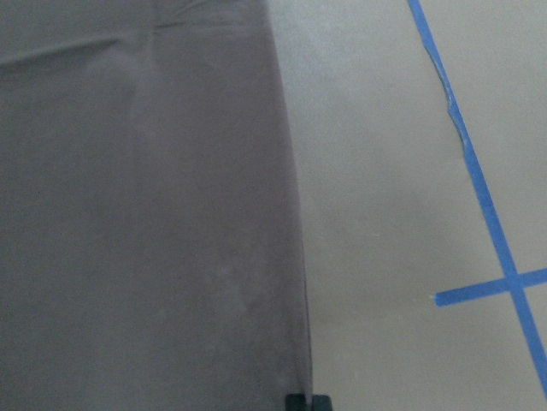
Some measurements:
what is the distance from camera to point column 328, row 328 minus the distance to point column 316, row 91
approximately -49 mm

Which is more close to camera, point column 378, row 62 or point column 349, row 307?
point column 349, row 307

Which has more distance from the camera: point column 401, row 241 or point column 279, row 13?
point column 279, row 13

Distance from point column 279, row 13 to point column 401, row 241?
approximately 217 mm

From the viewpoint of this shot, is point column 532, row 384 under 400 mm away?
yes

